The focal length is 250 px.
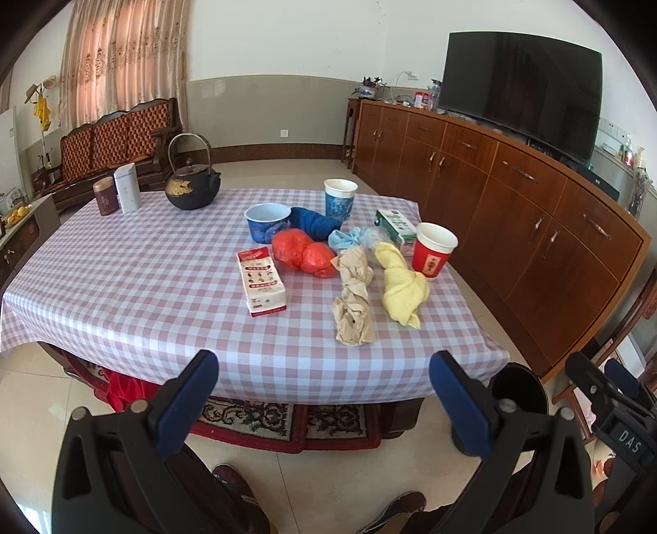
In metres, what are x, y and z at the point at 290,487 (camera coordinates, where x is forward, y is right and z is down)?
(0.466, -0.077, 0.518)

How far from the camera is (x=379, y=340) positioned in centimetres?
30.5

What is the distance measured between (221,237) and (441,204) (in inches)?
47.84

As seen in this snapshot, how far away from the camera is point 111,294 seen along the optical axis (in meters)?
0.312

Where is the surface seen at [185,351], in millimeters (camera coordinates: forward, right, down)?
(272, -169, 90)

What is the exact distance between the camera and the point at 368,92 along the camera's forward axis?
1.970 metres

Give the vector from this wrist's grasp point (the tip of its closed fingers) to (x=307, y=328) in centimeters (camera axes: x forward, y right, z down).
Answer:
(18.2, -1.7, 2.7)

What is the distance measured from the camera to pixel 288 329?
31.0 centimetres

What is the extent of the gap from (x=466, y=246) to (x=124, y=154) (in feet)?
9.757

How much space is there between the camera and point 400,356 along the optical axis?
11.35 inches

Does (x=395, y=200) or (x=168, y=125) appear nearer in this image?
(x=395, y=200)

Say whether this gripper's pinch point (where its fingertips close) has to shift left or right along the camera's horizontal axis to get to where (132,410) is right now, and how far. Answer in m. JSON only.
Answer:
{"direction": "left", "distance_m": 0.063}

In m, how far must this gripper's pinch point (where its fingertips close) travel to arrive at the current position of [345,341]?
0.171

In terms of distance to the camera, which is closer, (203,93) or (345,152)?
(203,93)

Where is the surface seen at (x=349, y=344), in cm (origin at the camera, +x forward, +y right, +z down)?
(29.3, 3.4, 7.7)

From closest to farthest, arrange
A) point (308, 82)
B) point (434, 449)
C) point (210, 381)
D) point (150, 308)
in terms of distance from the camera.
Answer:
point (210, 381) < point (150, 308) < point (434, 449) < point (308, 82)

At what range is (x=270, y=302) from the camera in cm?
31.1

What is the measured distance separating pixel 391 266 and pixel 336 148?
2.679 m

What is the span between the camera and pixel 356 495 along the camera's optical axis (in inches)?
18.07

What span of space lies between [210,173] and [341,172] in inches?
79.52

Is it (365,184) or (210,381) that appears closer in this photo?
(210,381)

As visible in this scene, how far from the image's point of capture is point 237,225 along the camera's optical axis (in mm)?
498

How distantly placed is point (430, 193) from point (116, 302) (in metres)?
1.504

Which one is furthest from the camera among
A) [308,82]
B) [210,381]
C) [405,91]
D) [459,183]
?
[308,82]

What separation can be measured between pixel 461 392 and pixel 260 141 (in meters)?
2.816

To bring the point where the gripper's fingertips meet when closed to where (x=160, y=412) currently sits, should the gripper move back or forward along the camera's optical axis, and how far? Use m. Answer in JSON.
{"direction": "back", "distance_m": 0.070}

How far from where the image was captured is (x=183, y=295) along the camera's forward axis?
0.336 m
